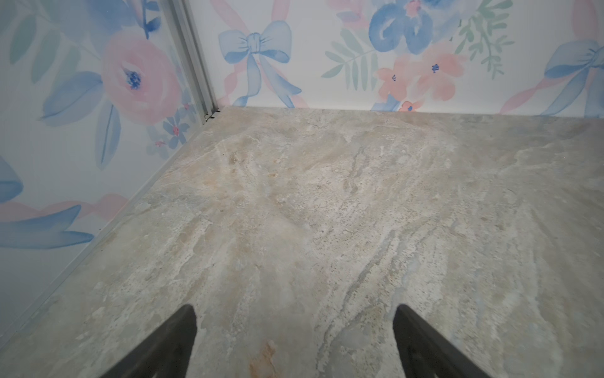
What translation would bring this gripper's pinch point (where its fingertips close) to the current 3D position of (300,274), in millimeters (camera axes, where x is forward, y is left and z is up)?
(90, -2, -17)

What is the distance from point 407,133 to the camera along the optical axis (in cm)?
34.0

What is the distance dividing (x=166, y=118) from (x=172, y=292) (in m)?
0.317

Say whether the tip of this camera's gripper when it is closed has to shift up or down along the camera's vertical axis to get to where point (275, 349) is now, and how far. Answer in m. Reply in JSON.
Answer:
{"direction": "down", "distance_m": 0.052}

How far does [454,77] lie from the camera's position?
380 mm

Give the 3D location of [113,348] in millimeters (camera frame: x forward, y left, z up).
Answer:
(153, 134, -106)

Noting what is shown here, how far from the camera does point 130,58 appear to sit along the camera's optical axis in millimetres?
313

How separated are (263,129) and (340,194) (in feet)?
0.627

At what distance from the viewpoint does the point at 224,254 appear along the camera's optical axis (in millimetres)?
203

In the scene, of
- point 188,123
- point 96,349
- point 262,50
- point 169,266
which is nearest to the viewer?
point 96,349

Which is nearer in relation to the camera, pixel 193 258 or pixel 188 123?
pixel 193 258

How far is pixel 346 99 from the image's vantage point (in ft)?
1.420

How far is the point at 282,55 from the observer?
40.3cm

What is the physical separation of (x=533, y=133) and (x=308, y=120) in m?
0.348

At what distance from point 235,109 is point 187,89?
4.00 inches

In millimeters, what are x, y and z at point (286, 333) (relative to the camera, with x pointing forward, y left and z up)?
(155, 8, -96)

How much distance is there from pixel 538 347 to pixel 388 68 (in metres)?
0.397

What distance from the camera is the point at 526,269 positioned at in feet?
0.591

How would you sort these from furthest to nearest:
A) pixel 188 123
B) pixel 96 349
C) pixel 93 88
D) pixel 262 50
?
pixel 188 123 → pixel 262 50 → pixel 93 88 → pixel 96 349

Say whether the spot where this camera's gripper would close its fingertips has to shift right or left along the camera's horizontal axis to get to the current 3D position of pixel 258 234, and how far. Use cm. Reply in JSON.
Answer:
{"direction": "left", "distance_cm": 4.0}

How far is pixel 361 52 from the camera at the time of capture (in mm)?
380

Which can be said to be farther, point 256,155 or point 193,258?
point 256,155

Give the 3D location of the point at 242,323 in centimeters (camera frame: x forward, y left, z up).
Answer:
(16.1, 4.2, -9.3)

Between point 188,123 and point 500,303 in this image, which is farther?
point 188,123

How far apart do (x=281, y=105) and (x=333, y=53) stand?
0.140m

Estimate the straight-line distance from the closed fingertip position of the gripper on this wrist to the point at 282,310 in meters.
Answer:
0.080

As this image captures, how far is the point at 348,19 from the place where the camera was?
0.355 meters
